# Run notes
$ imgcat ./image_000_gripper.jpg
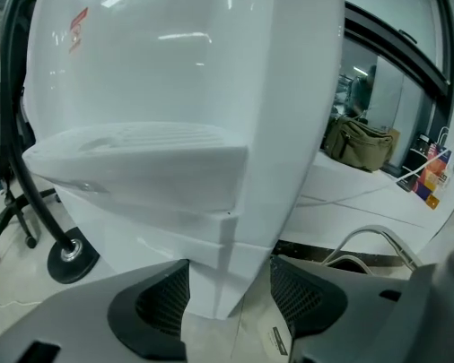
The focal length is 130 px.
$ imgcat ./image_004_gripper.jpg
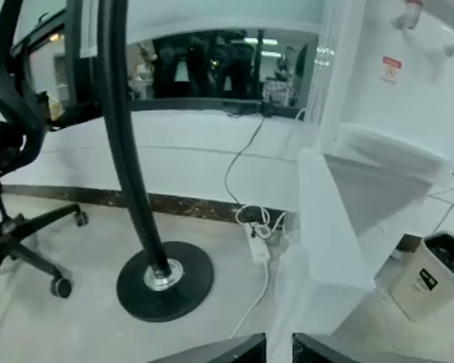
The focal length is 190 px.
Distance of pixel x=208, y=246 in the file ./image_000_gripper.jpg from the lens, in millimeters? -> 73 mm
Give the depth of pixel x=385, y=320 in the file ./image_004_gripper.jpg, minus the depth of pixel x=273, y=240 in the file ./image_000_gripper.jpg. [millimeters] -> 240 mm
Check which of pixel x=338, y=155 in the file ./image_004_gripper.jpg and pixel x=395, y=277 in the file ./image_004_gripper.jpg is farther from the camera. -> pixel x=395, y=277 in the file ./image_004_gripper.jpg
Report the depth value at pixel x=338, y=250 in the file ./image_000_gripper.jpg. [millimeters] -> 192 mm
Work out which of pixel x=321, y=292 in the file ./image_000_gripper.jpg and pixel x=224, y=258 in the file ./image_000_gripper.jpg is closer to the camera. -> pixel x=321, y=292 in the file ./image_000_gripper.jpg
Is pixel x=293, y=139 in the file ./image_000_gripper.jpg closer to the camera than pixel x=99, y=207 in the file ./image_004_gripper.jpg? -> yes
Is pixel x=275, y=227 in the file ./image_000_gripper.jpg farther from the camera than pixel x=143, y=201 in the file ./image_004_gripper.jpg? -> no
